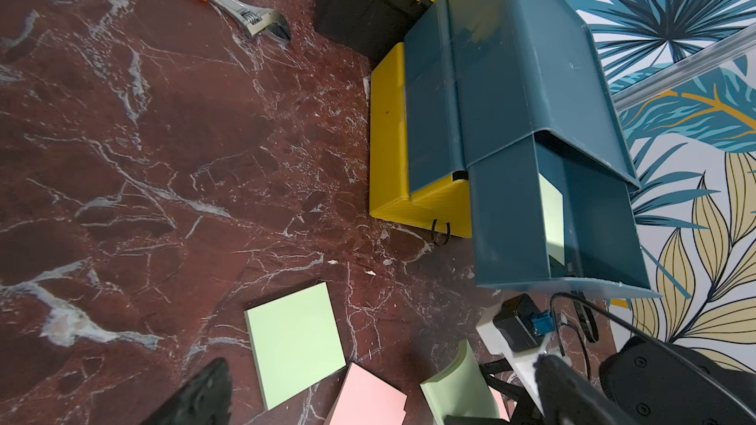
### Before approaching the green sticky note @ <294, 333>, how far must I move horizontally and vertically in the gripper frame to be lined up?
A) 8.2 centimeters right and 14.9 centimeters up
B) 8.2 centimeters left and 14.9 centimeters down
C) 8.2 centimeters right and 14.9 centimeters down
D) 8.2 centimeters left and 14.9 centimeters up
B)

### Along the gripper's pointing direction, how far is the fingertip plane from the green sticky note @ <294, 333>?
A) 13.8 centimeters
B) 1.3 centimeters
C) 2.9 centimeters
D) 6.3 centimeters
A)

